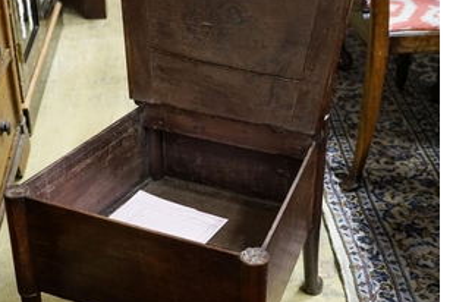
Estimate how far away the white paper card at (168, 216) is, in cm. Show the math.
Edge pixels: (123, 203), (217, 232)
Real span ≈ 22.6 cm
Span in pixels = sqrt((217 - 123)^2 + (232 - 203)^2) = 98 px
Focal length ≈ 720 px
Depth = focal length * real span / span in pixels = 720 * 22.6 / 98 = 166.0 cm
